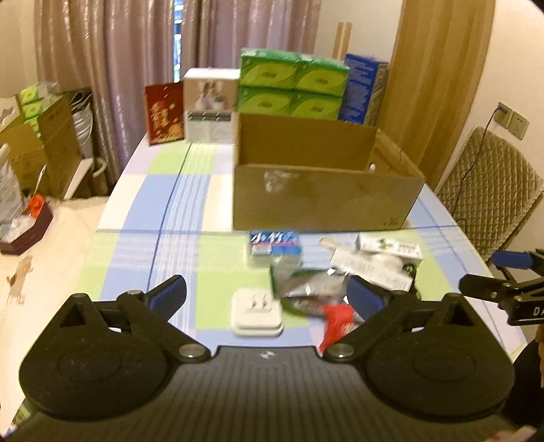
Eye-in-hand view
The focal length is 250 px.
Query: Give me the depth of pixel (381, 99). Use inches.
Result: About 28.9 inches.
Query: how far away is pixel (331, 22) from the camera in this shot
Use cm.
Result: It's 95.9 centimetres away.
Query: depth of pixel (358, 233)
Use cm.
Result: Its depth is about 44.8 centimetres.
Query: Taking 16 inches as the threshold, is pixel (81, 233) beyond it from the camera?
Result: Yes.
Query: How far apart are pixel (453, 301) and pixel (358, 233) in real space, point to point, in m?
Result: Approximately 0.387 metres.
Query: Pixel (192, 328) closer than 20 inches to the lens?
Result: Yes.
